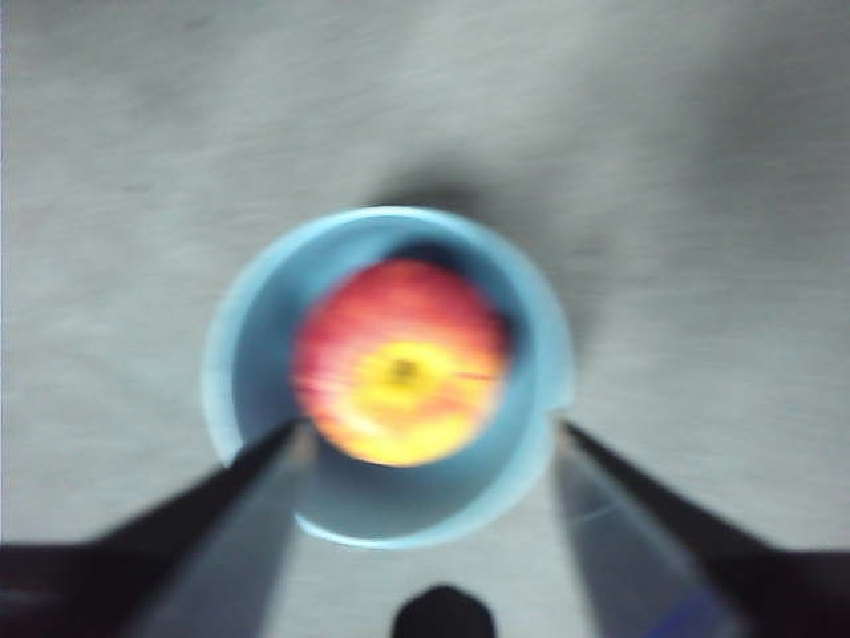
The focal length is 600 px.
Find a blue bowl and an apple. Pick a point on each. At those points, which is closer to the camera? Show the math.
Blue bowl: pixel (359, 504), depth ≈ 22.7 cm
Apple: pixel (400, 359), depth ≈ 19.8 cm
Comparison: 19.8 < 22.7
Closer: apple
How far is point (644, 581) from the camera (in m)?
0.088
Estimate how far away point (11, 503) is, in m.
0.271
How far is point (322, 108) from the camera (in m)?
0.252
